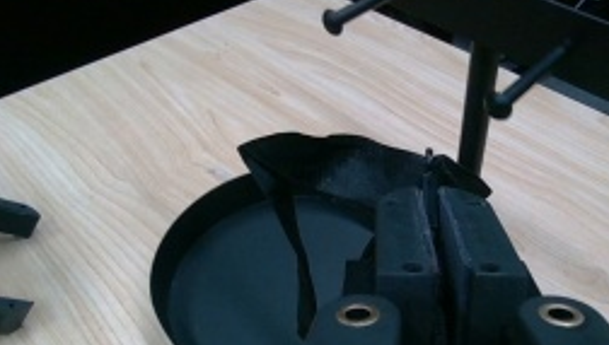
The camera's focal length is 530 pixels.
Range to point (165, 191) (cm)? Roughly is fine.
41 cm.

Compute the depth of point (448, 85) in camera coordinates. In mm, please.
475 mm.

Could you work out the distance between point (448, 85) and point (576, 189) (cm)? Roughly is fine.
16 cm.

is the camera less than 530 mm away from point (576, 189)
Yes.

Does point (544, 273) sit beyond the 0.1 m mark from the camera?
Yes.

